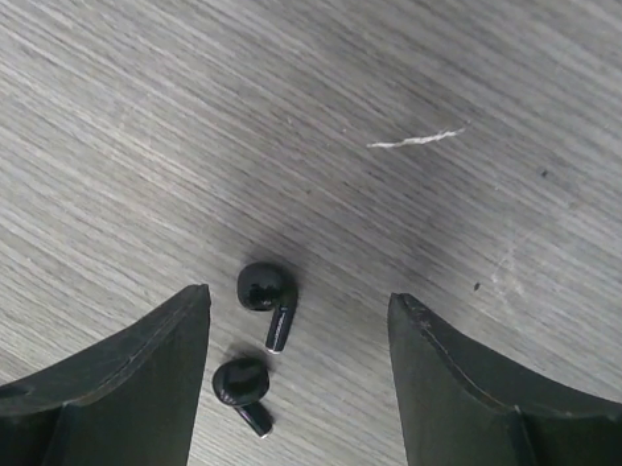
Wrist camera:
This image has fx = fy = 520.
Camera distance of pixel <260, 173>? [millimeters] Reply in plain English.

About 152 millimeters.

Please report the distance between the lens and pixel <332, 135>. [millimeters] Reply in plain English.

I'd say 146 millimeters.

Please report the distance between the lens and pixel <617, 214>. [millimeters] Reply in plain English.

141 millimeters.

Give me the range from the camera to pixel <435, 400>. [millimeters] Reply in plain English.

Estimated at 94 millimeters.

Report the depth value at pixel <75, 196>. [millimeters] Reply in plain English.

Looks like 163 millimeters.

Quick one: depth of pixel <320, 231>? [millimeters] Reply in plain English.

155 millimeters or so.

Find the depth of pixel <539, 169>. [millimeters] Reply in plain English.

It's roughly 141 millimeters from the lens.

What distance is there between pixel <435, 400> and pixel <260, 173>? [millimeters] Reply in plain English.

About 84 millimeters apart.

